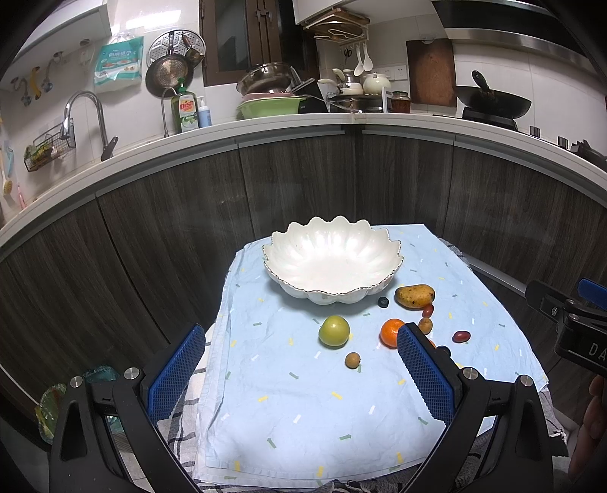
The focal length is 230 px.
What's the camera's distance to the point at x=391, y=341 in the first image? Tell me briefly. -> It's about 31.1 centimetres away.
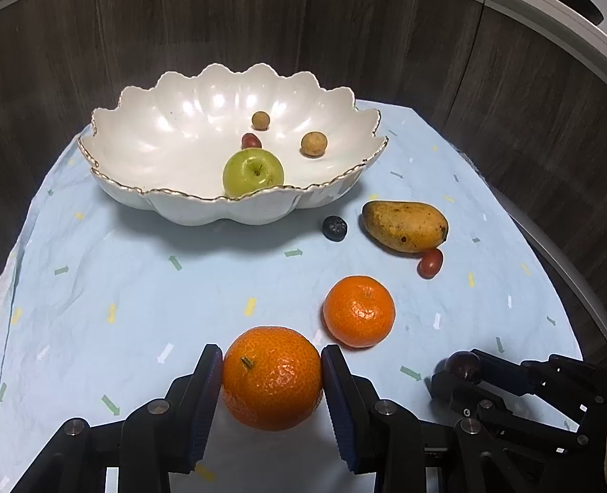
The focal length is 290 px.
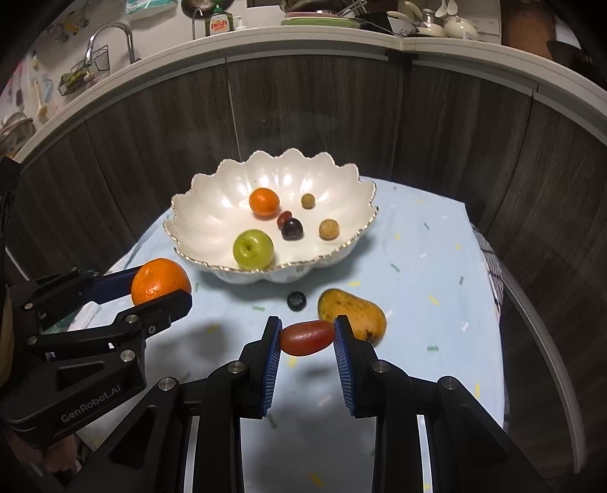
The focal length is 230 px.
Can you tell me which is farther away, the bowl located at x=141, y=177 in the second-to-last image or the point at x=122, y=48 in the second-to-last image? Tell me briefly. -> I think the point at x=122, y=48 in the second-to-last image.
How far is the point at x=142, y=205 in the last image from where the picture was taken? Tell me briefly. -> I'd say 53.0 centimetres.
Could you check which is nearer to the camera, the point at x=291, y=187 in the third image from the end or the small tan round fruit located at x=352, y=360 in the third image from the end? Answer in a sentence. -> The nearer one is the small tan round fruit located at x=352, y=360 in the third image from the end.
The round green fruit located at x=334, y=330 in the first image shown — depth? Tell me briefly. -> 32.2 centimetres.
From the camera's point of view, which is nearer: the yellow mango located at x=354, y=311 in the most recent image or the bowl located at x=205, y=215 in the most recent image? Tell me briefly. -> The yellow mango is closest.
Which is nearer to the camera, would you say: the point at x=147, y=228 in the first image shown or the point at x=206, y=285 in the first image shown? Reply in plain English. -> The point at x=147, y=228 in the first image shown, I think.
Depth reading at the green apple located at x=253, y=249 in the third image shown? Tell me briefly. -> Looks like 25.0 centimetres.
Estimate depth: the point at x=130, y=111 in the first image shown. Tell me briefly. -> 65.5 centimetres.
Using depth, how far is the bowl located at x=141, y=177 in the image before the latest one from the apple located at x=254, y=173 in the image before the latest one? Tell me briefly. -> ~11.7 centimetres
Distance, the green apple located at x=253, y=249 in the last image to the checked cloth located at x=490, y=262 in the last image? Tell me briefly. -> My estimate is 34.1 centimetres.
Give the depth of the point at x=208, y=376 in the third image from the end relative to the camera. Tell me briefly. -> It's about 29.6 centimetres away.
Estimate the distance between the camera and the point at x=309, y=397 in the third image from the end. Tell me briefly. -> Approximately 26.9 centimetres.
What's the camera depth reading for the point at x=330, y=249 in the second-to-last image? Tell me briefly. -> The depth is 23.2 centimetres.
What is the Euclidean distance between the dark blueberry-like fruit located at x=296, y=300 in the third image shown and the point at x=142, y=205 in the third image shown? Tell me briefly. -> Approximately 57.3 centimetres.
